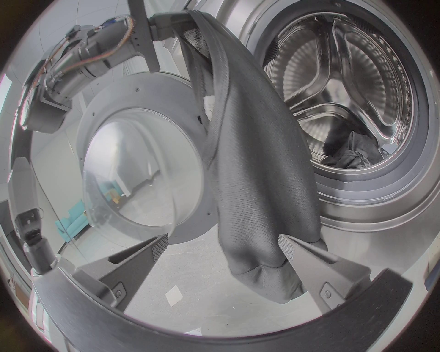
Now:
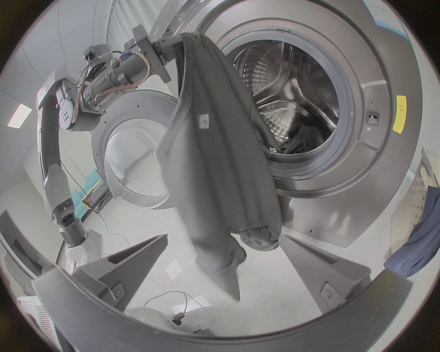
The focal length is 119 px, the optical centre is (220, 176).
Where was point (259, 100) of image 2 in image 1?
[293, 105]
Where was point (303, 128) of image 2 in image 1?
[355, 136]
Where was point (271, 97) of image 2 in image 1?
[308, 101]
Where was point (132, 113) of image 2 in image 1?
[127, 100]
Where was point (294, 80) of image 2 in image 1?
[336, 79]
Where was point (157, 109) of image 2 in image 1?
[163, 93]
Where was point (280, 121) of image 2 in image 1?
[317, 131]
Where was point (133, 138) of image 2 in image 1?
[126, 138]
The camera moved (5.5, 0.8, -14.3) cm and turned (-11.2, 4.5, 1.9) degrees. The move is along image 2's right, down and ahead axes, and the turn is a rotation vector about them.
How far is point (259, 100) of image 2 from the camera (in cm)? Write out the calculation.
In image 1: (293, 105)
Lens distortion: too large to triangulate
Estimated depth ≈ 46.0 cm
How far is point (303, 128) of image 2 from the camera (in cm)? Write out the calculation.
In image 1: (355, 136)
Lens distortion: too large to triangulate
Estimated depth ≈ 33.9 cm
